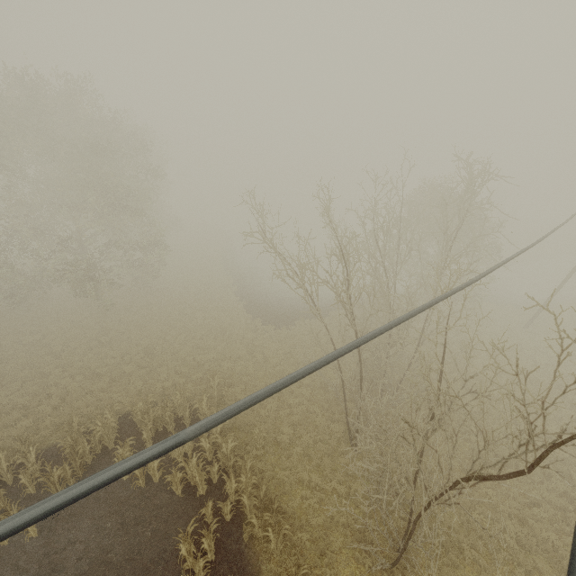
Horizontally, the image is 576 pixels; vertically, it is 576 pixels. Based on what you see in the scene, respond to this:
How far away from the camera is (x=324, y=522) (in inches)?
415

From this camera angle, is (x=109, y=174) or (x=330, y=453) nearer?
(x=330, y=453)

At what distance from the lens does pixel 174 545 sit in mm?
10094

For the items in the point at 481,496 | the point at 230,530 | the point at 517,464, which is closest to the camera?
the point at 230,530

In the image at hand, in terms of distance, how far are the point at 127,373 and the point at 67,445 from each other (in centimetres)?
600

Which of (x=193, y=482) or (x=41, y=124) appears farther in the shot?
(x=41, y=124)

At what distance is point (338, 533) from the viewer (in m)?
10.5

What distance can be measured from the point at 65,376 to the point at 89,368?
4.21 ft

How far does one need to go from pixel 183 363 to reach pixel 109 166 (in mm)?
15959

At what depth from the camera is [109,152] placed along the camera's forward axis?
20594 millimetres

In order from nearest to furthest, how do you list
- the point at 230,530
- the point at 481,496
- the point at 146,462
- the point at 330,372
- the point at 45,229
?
the point at 146,462 → the point at 230,530 → the point at 481,496 → the point at 330,372 → the point at 45,229

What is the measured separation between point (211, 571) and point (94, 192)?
75.8ft

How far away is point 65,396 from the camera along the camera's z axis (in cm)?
1631

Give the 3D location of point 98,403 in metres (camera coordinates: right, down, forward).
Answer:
(-10.35, 6.32, 15.73)

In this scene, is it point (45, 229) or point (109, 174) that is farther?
point (45, 229)

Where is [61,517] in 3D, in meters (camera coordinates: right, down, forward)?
(-8.57, 8.67, 10.90)

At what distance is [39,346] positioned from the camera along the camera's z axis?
20484 millimetres

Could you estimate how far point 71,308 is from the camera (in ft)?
83.7

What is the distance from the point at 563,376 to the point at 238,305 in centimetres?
2372

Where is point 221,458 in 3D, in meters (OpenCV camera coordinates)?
(-2.74, 7.07, 11.94)

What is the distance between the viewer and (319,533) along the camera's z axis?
10250 mm

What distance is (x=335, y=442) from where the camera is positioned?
13.7 metres
